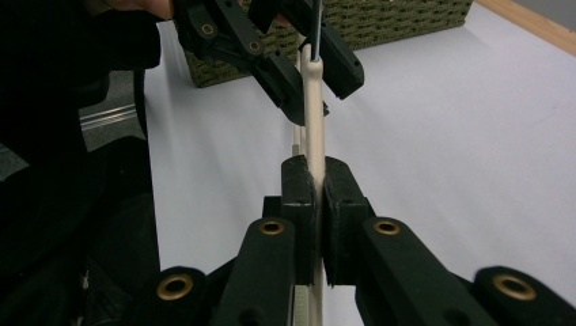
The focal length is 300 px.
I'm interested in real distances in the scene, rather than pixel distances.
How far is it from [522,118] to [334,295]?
260 mm

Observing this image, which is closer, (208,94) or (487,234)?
(487,234)

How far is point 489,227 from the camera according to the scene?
22.3 centimetres

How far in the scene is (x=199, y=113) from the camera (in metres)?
0.316

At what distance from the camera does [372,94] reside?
1.064 feet

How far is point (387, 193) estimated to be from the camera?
9.67 inches

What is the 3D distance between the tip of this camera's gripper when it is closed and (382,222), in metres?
0.041

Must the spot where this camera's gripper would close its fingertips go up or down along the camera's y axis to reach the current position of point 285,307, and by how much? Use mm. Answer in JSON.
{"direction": "down", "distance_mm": 17}

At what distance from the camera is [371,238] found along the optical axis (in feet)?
0.224

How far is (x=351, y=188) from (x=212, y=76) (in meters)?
0.293

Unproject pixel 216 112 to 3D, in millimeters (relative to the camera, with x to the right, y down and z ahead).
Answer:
(-76, -54, 317)

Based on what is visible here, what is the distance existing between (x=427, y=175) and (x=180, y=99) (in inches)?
10.53

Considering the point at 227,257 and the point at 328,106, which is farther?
the point at 328,106

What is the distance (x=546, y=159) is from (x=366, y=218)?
0.278 meters

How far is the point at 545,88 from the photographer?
0.318m

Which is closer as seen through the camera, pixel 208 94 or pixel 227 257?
pixel 227 257

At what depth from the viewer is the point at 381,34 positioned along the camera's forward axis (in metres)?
0.371

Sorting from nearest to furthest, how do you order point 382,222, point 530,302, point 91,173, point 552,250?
point 530,302
point 382,222
point 552,250
point 91,173

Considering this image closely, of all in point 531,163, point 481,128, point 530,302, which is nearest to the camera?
point 530,302

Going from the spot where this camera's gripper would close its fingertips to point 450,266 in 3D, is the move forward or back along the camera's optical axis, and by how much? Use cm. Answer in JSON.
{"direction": "forward", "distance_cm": 9.4}

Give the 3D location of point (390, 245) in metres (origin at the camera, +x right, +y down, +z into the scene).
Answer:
(0.023, 0.018, 0.065)

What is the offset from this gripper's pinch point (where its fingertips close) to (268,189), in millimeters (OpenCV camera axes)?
(-25, 16, 140)

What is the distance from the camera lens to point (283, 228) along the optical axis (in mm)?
72

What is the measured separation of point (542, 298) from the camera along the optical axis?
5.2 cm

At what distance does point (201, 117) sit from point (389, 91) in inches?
8.10

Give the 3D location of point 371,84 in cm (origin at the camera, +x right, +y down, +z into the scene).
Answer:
(9.5, -8.8, 33.4)
